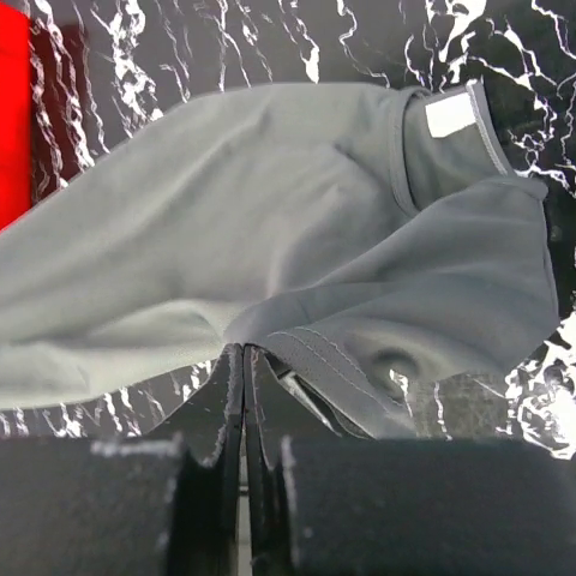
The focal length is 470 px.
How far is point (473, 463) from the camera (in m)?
0.03
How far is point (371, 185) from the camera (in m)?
0.36
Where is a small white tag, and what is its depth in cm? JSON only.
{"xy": [450, 114], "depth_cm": 34.4}
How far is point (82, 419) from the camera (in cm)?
65.8
